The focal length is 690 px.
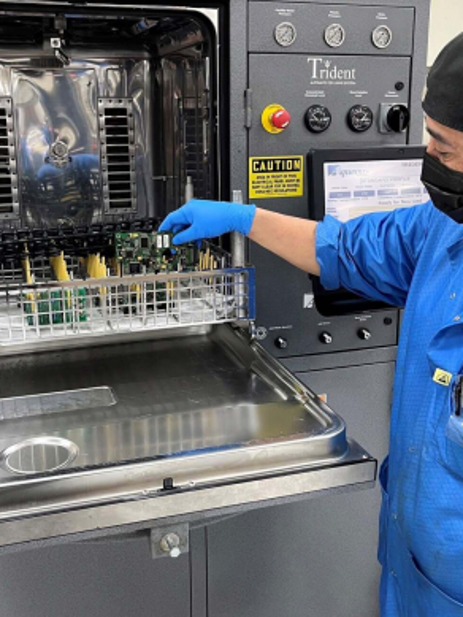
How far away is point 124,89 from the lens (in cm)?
177

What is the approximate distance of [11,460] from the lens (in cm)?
106

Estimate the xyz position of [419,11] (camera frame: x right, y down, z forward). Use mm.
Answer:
(453, -715, 1658)

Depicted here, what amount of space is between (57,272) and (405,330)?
0.74 metres

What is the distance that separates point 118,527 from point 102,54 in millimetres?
1237

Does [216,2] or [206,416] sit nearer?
[206,416]

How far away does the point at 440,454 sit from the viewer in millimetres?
1119

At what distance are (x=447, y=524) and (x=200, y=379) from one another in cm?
55

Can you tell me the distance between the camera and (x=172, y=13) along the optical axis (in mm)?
1476

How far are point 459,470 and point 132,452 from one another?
0.51m

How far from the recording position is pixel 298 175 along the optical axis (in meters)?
1.64

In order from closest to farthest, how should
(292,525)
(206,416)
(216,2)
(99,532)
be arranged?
(99,532) → (206,416) → (216,2) → (292,525)

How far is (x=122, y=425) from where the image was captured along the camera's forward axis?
3.89ft

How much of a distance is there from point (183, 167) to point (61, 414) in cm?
79

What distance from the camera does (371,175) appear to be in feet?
5.54

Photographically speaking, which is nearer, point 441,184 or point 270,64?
point 441,184

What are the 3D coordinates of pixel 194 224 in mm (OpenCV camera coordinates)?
(-77, -173, 1425)

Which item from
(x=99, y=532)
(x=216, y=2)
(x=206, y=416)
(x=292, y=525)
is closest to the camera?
(x=99, y=532)

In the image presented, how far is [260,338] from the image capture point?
5.53 ft

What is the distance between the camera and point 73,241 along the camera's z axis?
5.40 ft

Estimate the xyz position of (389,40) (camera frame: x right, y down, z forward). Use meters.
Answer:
(0.38, -0.64, 1.64)

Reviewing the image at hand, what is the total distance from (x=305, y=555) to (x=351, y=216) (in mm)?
894

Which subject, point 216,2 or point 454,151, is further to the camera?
point 216,2
